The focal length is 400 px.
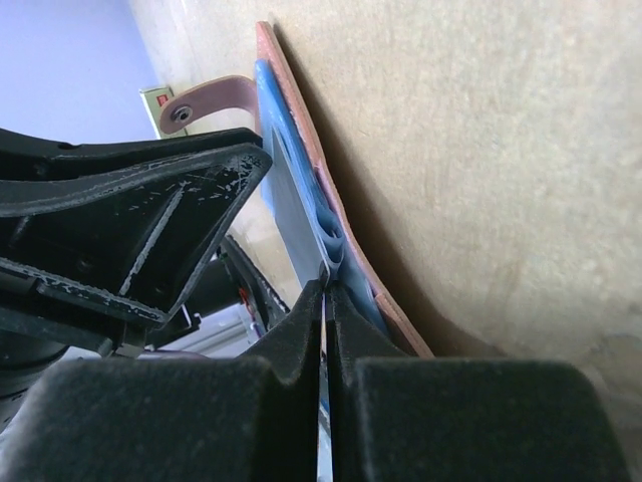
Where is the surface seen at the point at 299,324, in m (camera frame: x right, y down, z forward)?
(-0.007, 0.019, 0.098)

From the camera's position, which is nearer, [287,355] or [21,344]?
[287,355]

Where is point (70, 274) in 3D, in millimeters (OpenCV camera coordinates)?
(-94, 10, 143)

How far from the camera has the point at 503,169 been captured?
0.071 m

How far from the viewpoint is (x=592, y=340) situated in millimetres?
67

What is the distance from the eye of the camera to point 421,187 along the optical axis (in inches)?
3.74

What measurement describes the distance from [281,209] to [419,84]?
4.38 inches

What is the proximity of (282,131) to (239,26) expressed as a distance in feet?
0.228

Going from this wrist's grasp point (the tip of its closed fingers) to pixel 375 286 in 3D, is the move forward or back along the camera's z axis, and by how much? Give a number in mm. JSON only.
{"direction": "back", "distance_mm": 34}

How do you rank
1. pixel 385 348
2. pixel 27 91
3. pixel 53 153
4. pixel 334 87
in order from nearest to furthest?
pixel 385 348 < pixel 334 87 < pixel 53 153 < pixel 27 91

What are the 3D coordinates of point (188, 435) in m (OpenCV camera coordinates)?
(-0.011, 0.015, 0.030)

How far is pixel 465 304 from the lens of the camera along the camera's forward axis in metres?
0.097

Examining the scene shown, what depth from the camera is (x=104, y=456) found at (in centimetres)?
3.0

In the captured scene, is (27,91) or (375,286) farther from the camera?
(27,91)

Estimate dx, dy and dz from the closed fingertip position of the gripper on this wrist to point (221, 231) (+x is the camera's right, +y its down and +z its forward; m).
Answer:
(-0.043, -0.022, 0.016)

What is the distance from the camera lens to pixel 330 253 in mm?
129

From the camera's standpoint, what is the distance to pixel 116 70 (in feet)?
1.974

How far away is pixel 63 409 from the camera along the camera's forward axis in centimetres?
3.2

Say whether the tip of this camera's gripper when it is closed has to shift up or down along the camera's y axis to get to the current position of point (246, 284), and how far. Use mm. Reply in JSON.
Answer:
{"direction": "down", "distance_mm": 27}

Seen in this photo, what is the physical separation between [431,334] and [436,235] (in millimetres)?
37

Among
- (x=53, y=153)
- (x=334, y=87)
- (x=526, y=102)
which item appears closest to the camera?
(x=526, y=102)

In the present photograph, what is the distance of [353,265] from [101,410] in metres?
0.095

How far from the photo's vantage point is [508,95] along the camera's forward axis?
6.4cm

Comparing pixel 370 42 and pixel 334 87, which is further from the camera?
pixel 334 87

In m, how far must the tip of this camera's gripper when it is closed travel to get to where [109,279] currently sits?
0.084

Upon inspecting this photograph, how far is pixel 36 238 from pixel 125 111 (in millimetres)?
574

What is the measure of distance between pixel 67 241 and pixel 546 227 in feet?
0.505
